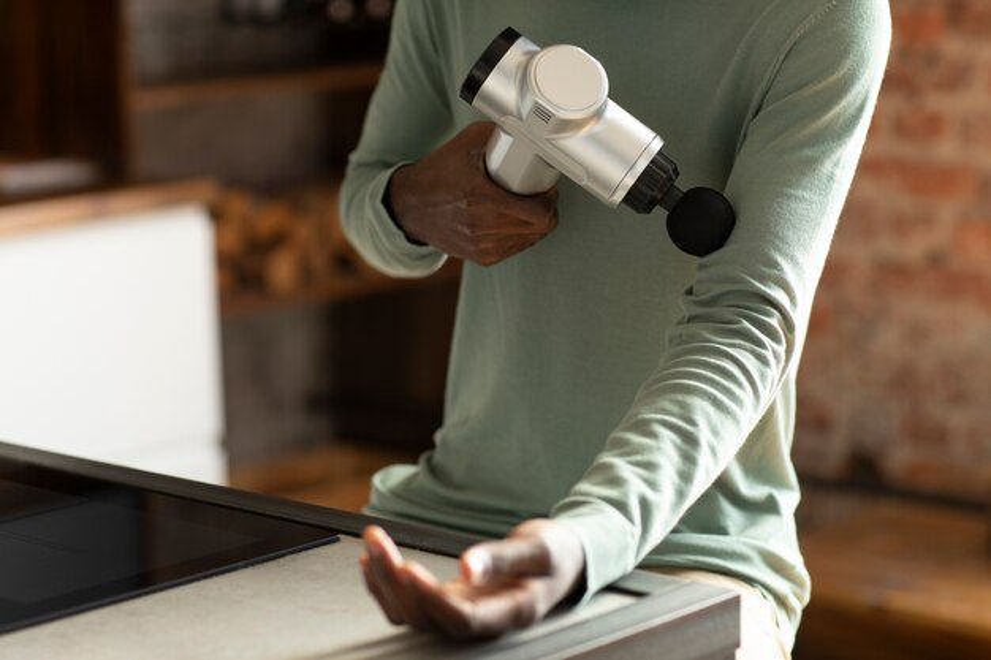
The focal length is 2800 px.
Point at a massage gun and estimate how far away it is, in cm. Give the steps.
Location: (581, 140)
Opposite edges: (477, 64), (727, 238)
Apparent span = √((727 - 477)² + (238 - 64)²) = 305 px
Real span ≈ 22.0 cm
Distance = focal length × real span / apparent span = 2800 × 22.0 / 305 = 202.0 cm
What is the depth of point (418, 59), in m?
2.443
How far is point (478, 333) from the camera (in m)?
2.387
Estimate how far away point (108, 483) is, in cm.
208.2
